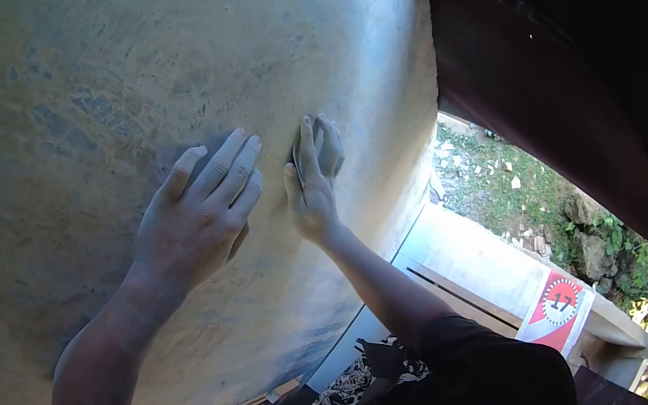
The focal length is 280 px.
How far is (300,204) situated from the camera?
36.2cm

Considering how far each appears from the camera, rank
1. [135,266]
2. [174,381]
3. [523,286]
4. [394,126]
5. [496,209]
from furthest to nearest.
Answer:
1. [496,209]
2. [523,286]
3. [394,126]
4. [174,381]
5. [135,266]

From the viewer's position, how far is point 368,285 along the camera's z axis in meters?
0.392

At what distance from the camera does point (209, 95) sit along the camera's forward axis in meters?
0.215

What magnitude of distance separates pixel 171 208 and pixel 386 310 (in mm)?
328

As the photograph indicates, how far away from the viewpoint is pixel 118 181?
177 mm

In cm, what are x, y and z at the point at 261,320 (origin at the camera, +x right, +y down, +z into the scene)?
(-12.5, 24.1, 51.7)

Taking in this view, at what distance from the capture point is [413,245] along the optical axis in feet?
4.659

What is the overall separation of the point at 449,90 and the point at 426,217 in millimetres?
926

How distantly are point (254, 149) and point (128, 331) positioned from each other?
21.6cm

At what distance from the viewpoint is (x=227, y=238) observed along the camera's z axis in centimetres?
23.4

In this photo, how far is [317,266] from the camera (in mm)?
614

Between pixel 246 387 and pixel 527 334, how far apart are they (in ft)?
4.295

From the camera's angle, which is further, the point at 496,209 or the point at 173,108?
the point at 496,209

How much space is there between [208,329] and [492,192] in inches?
89.53

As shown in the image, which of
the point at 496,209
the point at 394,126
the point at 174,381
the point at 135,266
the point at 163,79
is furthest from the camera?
the point at 496,209

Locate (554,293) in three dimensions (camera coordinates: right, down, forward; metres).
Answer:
(1.190, 0.488, 1.005)

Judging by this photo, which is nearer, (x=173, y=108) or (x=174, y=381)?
(x=173, y=108)

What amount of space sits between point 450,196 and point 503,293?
1057 millimetres

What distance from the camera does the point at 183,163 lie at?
0.200 meters

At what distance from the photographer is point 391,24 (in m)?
0.387

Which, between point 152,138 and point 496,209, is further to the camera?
point 496,209

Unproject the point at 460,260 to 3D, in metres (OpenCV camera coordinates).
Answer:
(0.707, 0.308, 1.290)
